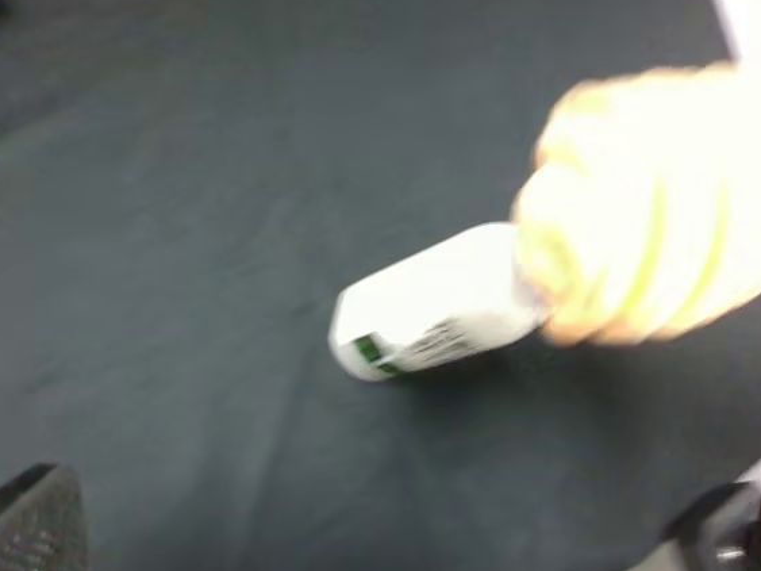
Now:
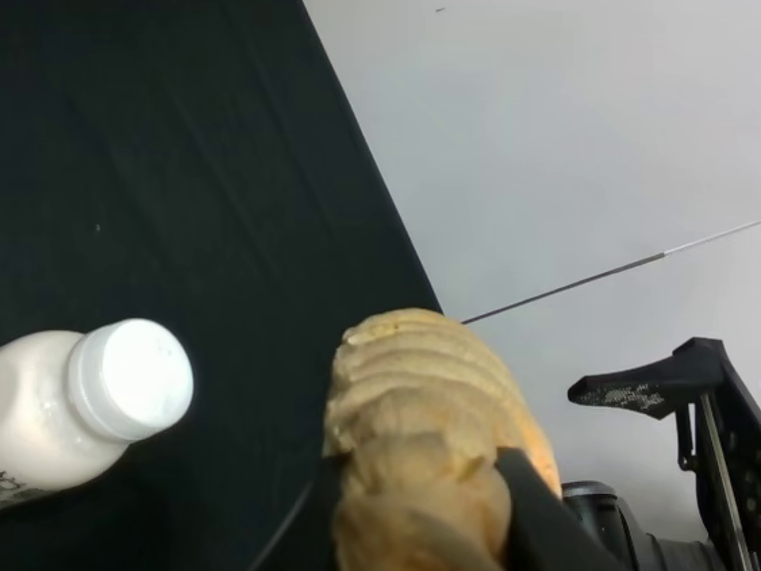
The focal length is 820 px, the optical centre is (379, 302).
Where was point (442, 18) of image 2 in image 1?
out of view
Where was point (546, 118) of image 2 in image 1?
out of view
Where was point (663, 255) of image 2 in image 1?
out of view
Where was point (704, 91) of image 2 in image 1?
out of view
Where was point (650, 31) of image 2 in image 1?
out of view
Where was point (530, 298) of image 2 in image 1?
out of view
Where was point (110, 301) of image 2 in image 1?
hidden
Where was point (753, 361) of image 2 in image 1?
out of view
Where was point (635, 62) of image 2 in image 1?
out of view
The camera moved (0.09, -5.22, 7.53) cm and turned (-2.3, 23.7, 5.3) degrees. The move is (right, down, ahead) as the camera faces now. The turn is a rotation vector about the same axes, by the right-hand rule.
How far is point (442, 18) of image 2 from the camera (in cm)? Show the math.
Same point in image 1: out of view, so can't triangulate
Depth ≈ 75.0 cm
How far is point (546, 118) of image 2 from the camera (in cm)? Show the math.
Same point in image 1: out of view, so can't triangulate
Depth ≈ 73.8 cm
